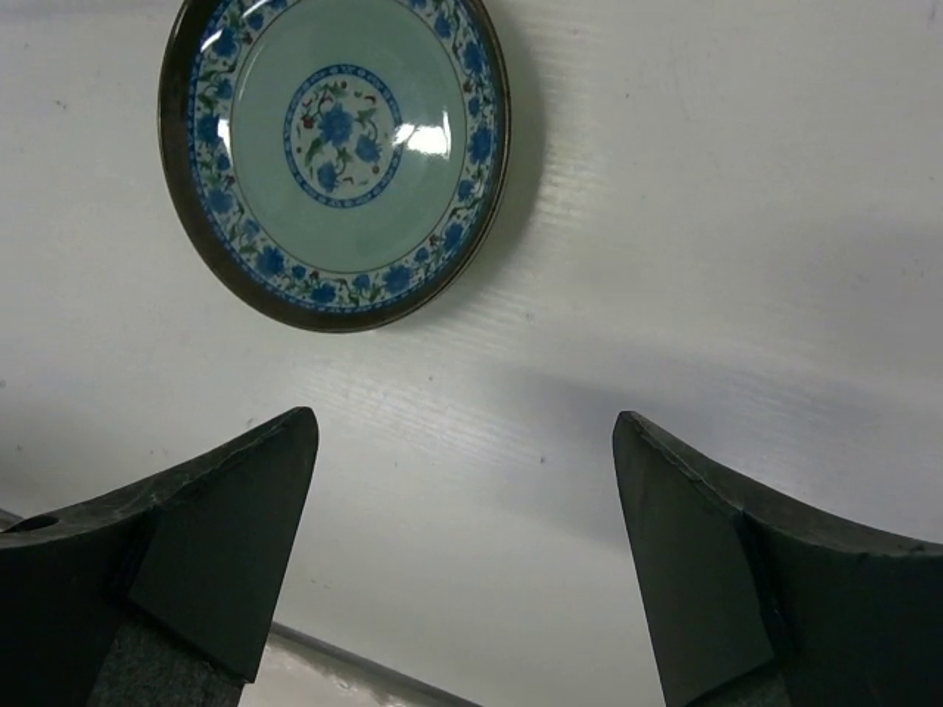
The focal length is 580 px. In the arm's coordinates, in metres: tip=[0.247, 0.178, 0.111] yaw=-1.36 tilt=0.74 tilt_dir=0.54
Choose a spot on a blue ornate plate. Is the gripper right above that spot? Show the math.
Blue ornate plate: at (335, 131)
Spot straight below the gripper: (538, 355)
Offset right in the picture ≈ -0.080 m
Offset up in the picture ≈ 0.091 m
Picture right, in the arm's axes = (cos(yaw), sin(yaw)) = (cos(-1.36), sin(-1.36)) = (0.209, -0.978)
Picture up, in the arm's axes = (-sin(yaw), cos(yaw)) = (0.978, 0.209)
Move = offset right × picture right + offset up × picture up = -0.080 × (0.209, -0.978) + 0.091 × (0.978, 0.209) = (0.072, 0.097) m
Target = tip + move = (0.247, 0.178) + (0.072, 0.097) = (0.319, 0.275) m
Distance to move = √(0.072² + 0.097²) = 0.121 m
Lined up (within 0.02 m)? 0.121 ≥ 0.02, so no
